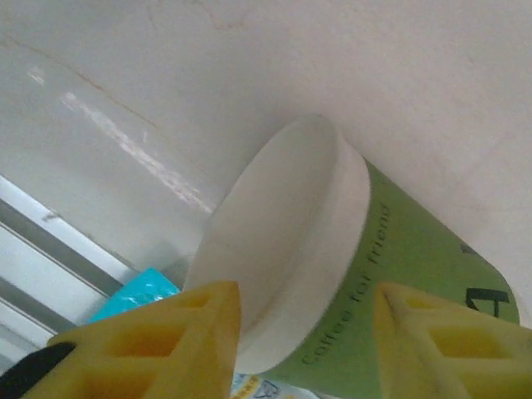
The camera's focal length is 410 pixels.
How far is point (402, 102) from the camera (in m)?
0.175
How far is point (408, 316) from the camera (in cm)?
7.4
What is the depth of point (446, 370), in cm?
5.8
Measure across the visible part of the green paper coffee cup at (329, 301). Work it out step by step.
Physical span ≈ 6.4 cm
Edges: (265, 374), (417, 204)
Apparent span = √((417 - 265)² + (374 - 204)²) = 228 px
